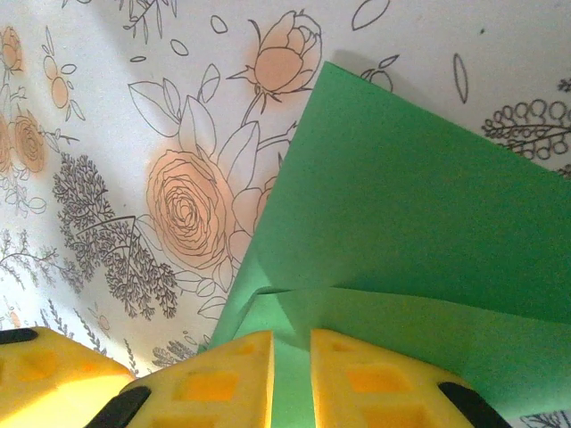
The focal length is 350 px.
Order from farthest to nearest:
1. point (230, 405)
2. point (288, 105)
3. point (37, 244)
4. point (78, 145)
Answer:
point (37, 244) > point (78, 145) > point (288, 105) > point (230, 405)

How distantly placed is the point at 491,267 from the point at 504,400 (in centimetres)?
2.8

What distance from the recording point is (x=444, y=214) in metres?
0.07

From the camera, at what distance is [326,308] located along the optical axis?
87mm

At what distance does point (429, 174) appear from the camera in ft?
0.22

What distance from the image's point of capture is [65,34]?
0.12m

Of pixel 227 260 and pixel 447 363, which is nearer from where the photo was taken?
pixel 447 363

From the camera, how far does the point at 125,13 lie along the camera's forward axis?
0.343 ft

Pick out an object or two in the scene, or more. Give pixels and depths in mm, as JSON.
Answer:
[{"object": "paper", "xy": [401, 205], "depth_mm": 71}]

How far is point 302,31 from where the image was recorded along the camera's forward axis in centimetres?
7.6

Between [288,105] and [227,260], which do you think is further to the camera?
[227,260]

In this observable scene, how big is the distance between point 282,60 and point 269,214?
0.04m

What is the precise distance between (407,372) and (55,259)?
179 millimetres

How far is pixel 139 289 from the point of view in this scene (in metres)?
0.14

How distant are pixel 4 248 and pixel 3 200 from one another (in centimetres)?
3.7

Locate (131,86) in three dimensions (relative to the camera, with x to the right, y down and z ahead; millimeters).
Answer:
(-50, -41, 111)

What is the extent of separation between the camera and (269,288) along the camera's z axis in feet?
0.32

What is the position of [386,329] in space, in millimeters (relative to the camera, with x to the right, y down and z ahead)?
(22, 26, 79)
